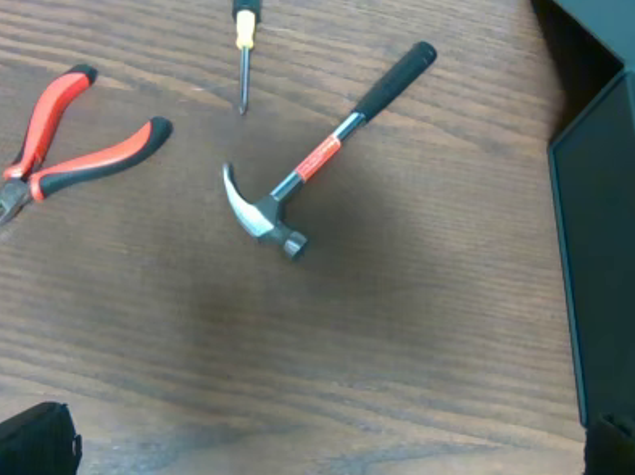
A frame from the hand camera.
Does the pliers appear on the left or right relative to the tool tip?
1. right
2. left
2

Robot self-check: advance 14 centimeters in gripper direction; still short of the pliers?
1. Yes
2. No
1

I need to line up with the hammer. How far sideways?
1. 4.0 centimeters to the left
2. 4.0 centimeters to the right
1

